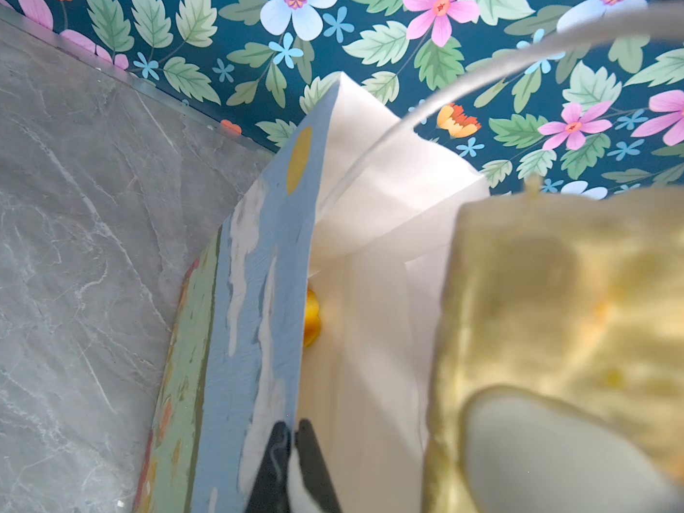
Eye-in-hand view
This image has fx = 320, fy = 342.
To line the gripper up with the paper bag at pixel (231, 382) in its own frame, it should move 0.027 meters to the left and 0.024 meters down.
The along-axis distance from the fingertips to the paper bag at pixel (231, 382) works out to 0.043 meters.
